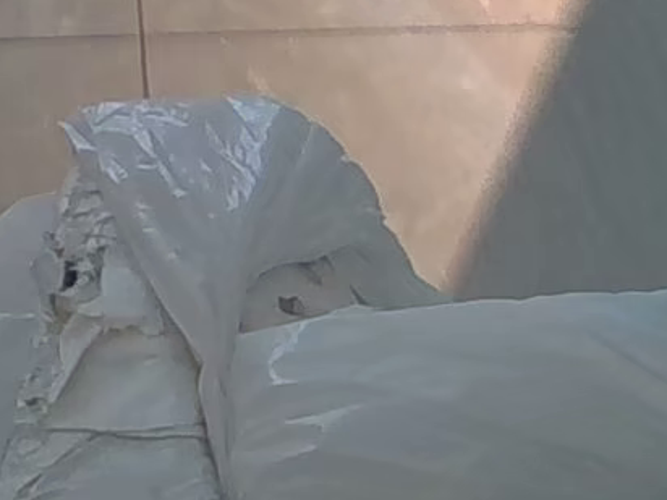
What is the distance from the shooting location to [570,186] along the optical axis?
0.25m

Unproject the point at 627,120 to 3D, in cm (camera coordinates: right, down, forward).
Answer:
(5.8, -2.7, 23.1)

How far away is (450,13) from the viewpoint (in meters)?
1.10

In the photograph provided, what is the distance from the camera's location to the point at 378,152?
3.185 ft

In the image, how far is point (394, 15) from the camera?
1.09 m

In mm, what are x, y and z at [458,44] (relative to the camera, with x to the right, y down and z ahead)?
(118, -204, 1075)

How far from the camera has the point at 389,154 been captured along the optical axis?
977 mm

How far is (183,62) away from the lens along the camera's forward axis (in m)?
1.01

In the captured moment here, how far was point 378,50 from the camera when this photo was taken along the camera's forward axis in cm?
105.3

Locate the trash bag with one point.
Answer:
(478,431)

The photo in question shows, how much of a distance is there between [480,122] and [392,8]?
0.16 meters

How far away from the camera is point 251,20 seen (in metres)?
1.05
